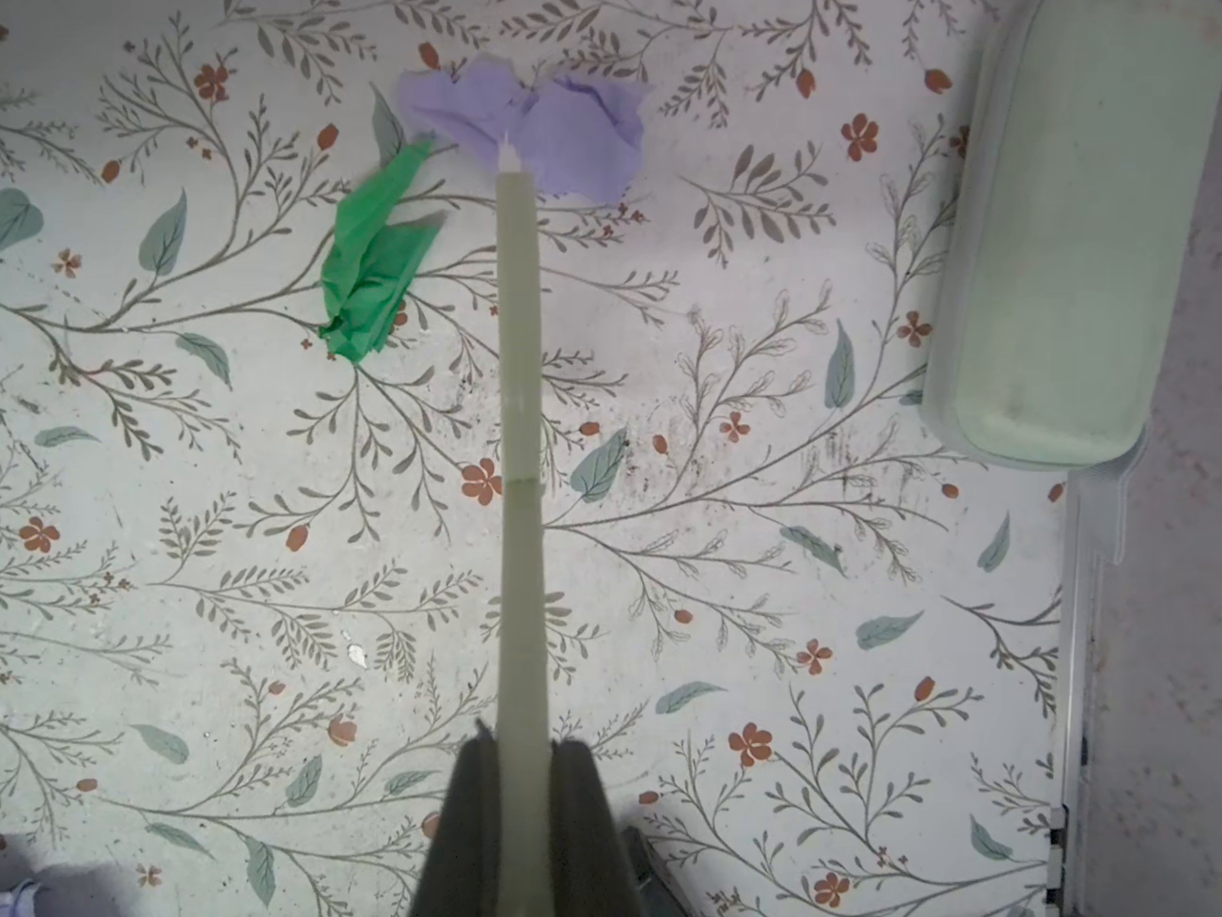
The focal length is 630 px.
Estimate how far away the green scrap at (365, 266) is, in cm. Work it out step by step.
Real size ≈ 8.0 cm
Endpoints: (328, 345), (425, 142)
Size in pixels = √((425 − 328)² + (345 − 142)²) = 225 px
Distance = focal length × real size / size in pixels = 630 × 8.0 / 225 = 22.4 cm
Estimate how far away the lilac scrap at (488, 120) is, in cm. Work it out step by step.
Real size ≈ 9.6 cm
Endpoints: (397, 104), (642, 147)
Size in pixels = √((642 − 397)² + (147 − 104)²) = 249 px
Distance = focal length × real size / size in pixels = 630 × 9.6 / 249 = 24.3 cm
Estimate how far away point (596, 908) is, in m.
0.063
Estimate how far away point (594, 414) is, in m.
0.266
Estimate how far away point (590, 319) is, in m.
0.263
